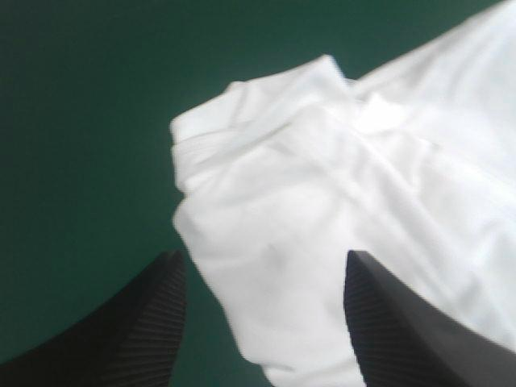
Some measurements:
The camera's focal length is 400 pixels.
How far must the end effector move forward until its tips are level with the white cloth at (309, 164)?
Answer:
0.125 metres
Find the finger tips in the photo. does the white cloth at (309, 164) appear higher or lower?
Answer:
higher
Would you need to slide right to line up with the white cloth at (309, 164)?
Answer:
yes
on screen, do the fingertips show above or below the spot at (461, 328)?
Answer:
above
